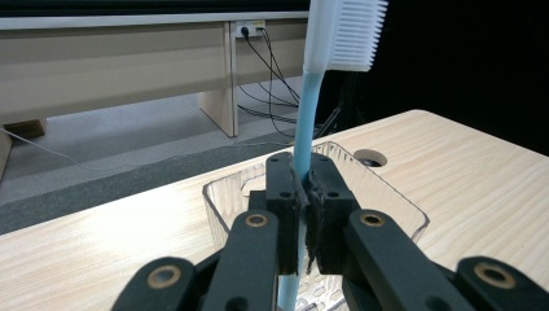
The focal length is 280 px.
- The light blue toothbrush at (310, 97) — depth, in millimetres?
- 92 mm
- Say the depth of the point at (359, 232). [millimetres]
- 67 mm
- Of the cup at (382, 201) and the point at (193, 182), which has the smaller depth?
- the cup at (382, 201)
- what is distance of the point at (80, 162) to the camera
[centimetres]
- 173.6 cm
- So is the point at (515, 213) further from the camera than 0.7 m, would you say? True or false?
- false
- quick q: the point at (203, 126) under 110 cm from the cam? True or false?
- false
